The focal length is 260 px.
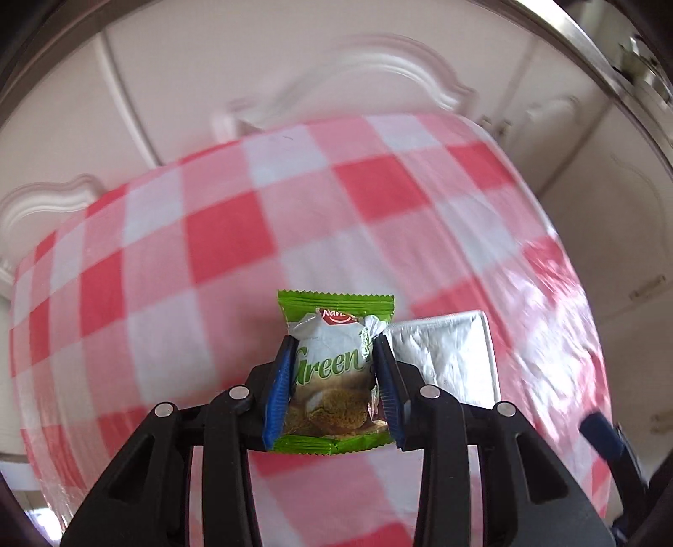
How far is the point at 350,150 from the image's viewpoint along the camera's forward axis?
0.192m

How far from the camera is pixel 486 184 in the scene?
0.630 ft

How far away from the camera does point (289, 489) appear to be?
0.340ft

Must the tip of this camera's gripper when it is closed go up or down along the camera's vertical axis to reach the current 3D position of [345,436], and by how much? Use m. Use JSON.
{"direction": "down", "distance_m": 0.034}

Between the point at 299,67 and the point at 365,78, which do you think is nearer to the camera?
the point at 299,67

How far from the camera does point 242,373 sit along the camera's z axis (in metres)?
0.126

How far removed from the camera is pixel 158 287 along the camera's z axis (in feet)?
0.457

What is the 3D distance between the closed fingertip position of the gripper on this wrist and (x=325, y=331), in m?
0.025

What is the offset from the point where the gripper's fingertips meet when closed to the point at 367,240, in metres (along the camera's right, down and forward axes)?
(0.019, -0.058, 0.030)

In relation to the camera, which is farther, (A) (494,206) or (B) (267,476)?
(A) (494,206)

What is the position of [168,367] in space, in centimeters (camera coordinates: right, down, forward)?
(-10.0, 5.2, 12.2)

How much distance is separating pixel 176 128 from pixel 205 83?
47 millimetres

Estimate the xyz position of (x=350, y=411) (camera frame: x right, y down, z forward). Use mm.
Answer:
(5, 56, 99)

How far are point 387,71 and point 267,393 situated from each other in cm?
25.7

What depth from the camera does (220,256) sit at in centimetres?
15.0

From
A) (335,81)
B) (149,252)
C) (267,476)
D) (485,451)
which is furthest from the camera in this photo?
(335,81)

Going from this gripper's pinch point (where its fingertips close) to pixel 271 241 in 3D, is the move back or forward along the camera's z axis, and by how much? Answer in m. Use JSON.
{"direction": "forward", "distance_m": 0.026}

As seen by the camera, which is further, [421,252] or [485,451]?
[421,252]

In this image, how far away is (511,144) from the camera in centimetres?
32.9

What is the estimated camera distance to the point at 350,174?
0.181m

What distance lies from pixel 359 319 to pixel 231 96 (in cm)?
19.4

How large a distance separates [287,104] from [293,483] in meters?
0.274

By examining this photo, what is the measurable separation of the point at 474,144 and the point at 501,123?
5.84 inches

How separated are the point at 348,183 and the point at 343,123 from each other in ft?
0.258

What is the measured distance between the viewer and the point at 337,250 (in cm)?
15.7

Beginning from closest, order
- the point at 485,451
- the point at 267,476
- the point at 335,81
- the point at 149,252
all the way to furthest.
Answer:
the point at 485,451, the point at 267,476, the point at 149,252, the point at 335,81

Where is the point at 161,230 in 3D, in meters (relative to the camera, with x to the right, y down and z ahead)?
(-0.129, -0.035, 0.155)
